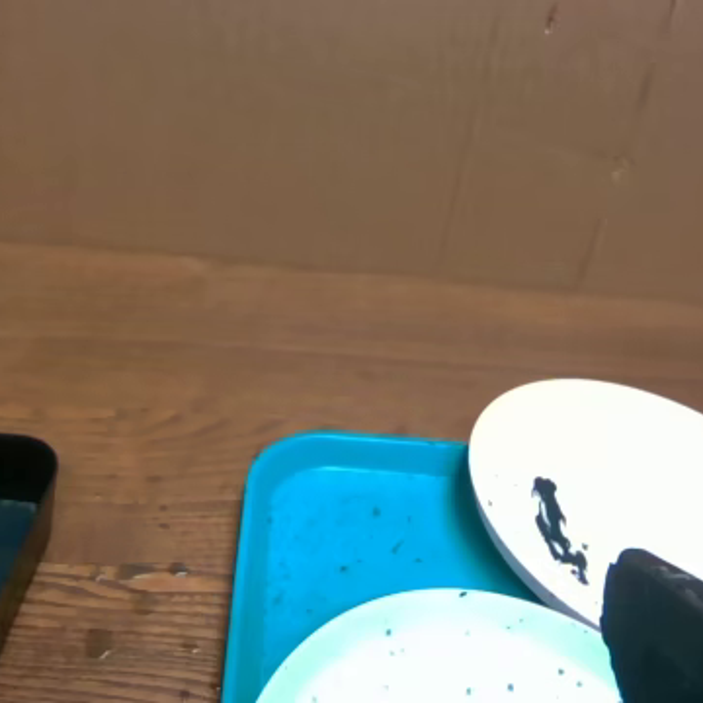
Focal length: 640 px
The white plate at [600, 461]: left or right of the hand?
Right.
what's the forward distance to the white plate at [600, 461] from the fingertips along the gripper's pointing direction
9.1 in.
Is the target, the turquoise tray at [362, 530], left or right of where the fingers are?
Right.
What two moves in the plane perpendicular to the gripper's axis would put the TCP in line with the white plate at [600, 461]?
Right by 7.0 in and down by 5.7 in.
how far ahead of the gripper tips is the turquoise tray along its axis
7.1 in.
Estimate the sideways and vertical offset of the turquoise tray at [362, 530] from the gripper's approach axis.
Right by 1.3 in and down by 6.0 in.
